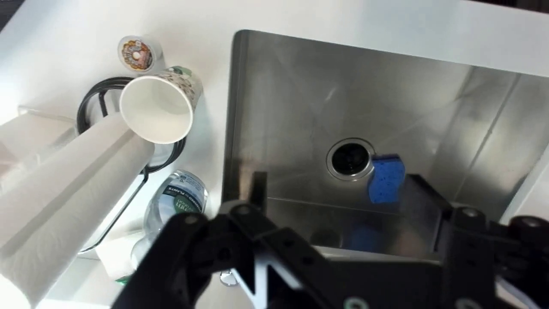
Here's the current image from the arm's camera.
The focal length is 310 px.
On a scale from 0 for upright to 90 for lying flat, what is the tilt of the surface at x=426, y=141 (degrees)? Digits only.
86
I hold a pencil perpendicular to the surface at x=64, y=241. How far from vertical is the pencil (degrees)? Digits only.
88
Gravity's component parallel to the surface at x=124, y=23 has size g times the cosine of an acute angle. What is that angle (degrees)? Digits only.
90
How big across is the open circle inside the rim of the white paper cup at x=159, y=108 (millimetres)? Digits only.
82
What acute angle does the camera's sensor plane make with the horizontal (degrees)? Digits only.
29
